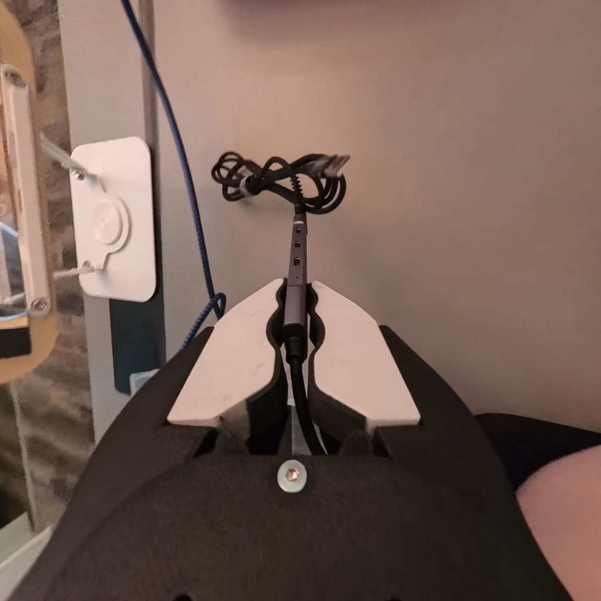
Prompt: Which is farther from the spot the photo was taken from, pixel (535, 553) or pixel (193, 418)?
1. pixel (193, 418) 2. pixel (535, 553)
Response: 1

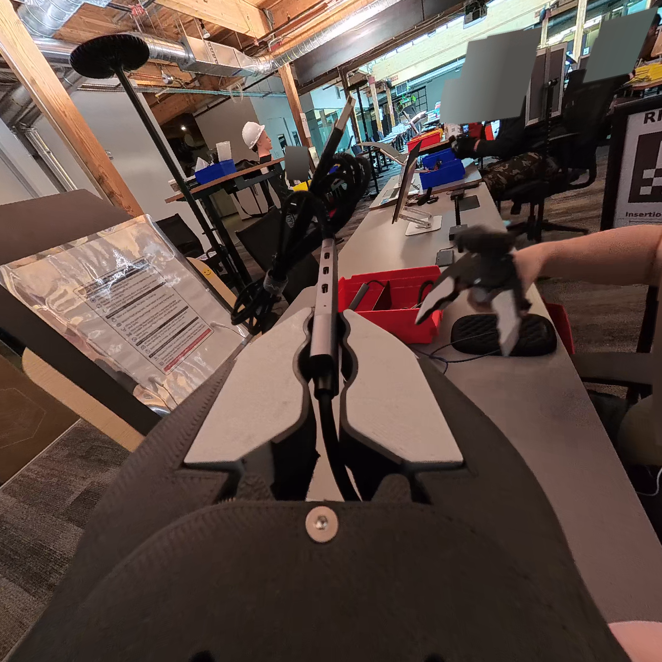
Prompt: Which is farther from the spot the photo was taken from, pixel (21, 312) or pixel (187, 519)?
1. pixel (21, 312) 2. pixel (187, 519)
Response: 1

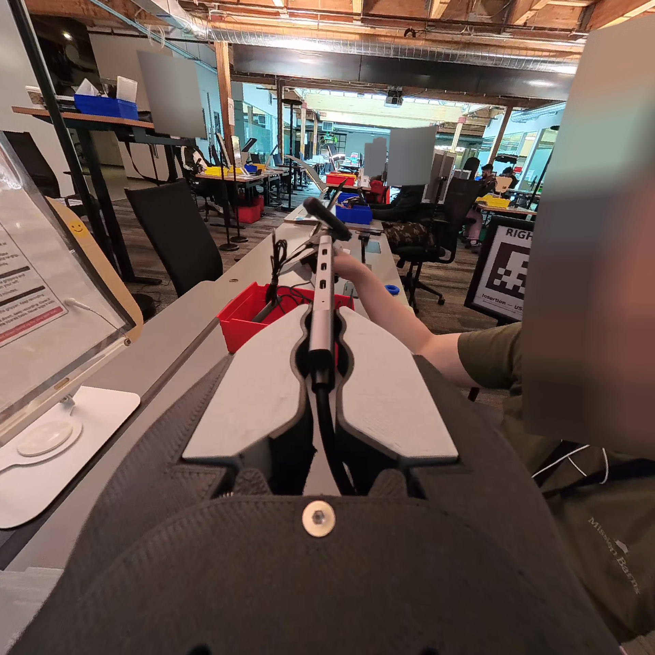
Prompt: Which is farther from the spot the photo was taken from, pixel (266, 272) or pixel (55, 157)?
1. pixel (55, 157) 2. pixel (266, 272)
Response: 1

